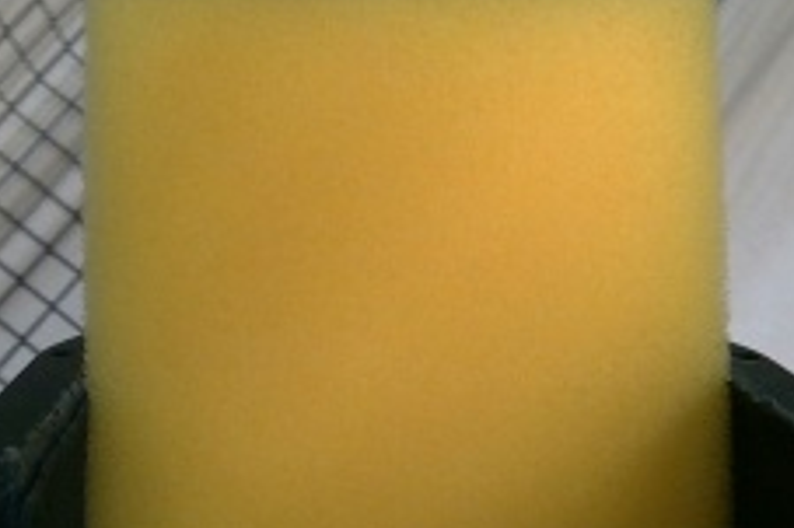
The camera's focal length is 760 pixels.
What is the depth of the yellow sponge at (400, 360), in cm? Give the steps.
Real size ≈ 6.7 cm
Edge pixels: (89, 360), (725, 360)
Size in pixels = 725 - 89 = 636 px
Distance from the camera = focal length · real size / size in pixels = 760 · 6.7 / 636 = 8.0 cm
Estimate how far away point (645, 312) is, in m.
0.077
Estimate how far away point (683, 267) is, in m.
0.077
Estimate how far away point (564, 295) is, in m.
0.076
